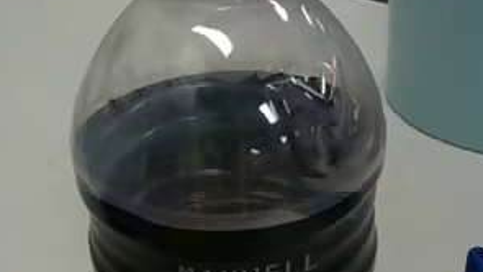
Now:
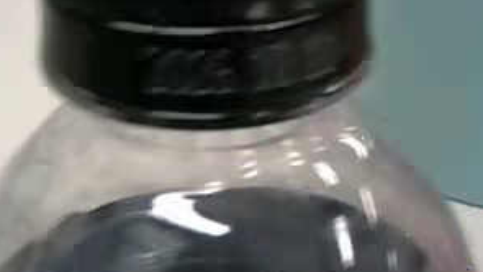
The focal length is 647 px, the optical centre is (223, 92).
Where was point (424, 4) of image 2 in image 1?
out of view
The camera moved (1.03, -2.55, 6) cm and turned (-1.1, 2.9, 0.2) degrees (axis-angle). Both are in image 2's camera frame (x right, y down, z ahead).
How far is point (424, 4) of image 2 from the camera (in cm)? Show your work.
In image 1: out of view, so can't triangulate
Estimated depth: about 27.2 cm
